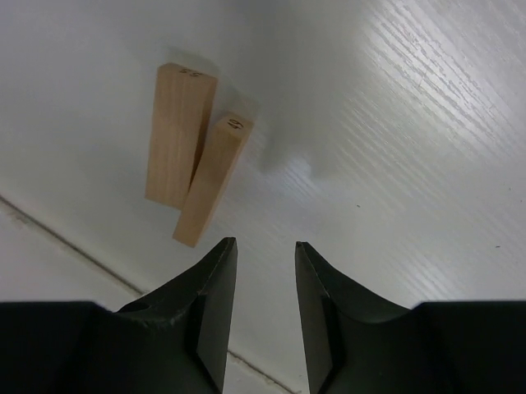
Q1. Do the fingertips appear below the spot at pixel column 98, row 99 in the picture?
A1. Yes.

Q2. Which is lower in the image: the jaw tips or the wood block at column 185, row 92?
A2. The jaw tips.

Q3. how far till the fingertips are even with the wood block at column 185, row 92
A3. 5.3 cm forward.

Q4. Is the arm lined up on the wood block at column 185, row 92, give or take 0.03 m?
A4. No

